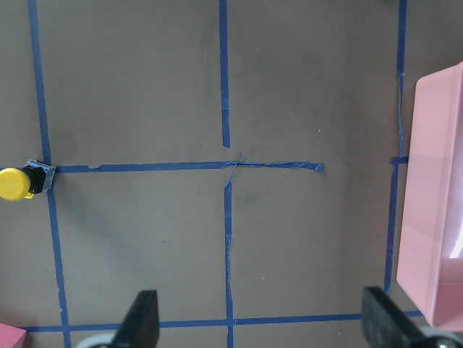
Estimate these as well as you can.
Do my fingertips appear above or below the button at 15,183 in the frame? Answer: Below.
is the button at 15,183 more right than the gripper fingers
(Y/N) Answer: N.
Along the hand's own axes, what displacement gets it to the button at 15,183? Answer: 10.3 inches left, 1.0 inches up, 8.8 inches forward.
